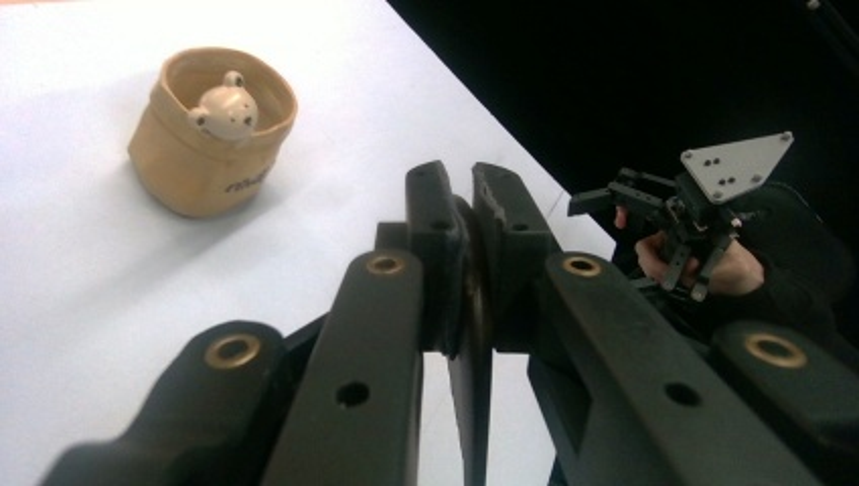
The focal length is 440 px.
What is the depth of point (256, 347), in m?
0.06
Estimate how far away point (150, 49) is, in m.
0.33
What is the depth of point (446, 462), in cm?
29.8
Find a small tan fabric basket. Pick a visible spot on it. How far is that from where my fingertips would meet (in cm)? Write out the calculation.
Where the fingertips would meet: pixel (448, 224), depth ≈ 10.8 cm
Small tan fabric basket: pixel (207, 136), depth ≈ 22.6 cm
Forward = object depth - fingertip depth = 22.6 - 10.8 = 11.8 cm
Right of the fingertips ≈ -11.9 cm
Down from the fingertips ≈ -5.0 cm
Total distance = √(forward² + right² + down²) = √(11.8² + (-11.9)² + (-5.0)²) = 17.5 cm
